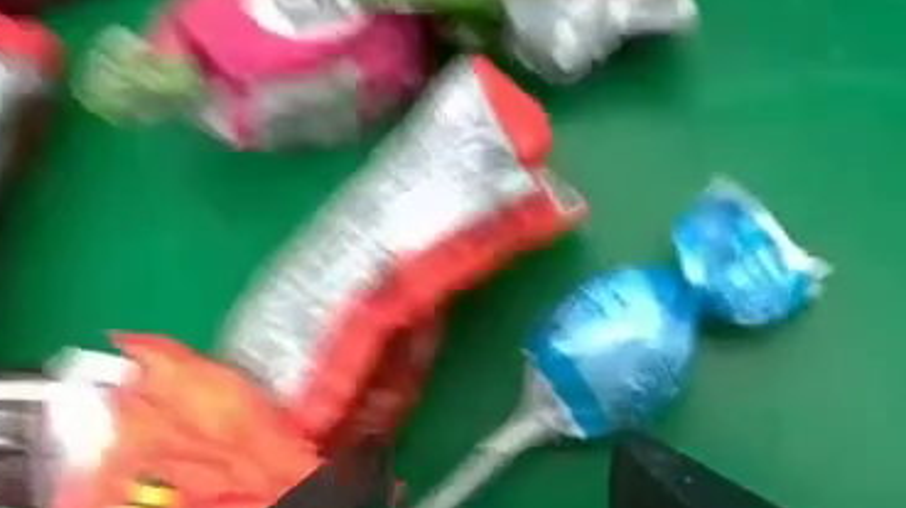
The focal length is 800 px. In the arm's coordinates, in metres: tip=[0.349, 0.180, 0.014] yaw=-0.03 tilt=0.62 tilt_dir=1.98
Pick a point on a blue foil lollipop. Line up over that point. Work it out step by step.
Blue foil lollipop: at (617, 352)
Going straight down, the gripper lands at: (522, 478)
Error right in the image ≈ 0.017 m
Error up in the image ≈ 0.017 m
Image right, in the arm's axes = (cos(yaw), sin(yaw)) = (cos(-0.03), sin(-0.03)) = (1.000, -0.030)
Image up, in the arm's axes = (-sin(yaw), cos(yaw)) = (0.030, 1.000)
Move = error right * image right + error up * image up = 0.017 * (1.000, -0.030) + 0.017 * (0.030, 1.000) = (0.018, 0.016) m
New position = tip + move = (0.349, 0.180) + (0.018, 0.016) = (0.367, 0.196) m
Length of the move = sqrt(0.018^2 + 0.016^2) = 0.024 m
Already lined up (within 0.02 m)? 0.024 >= 0.02, so no
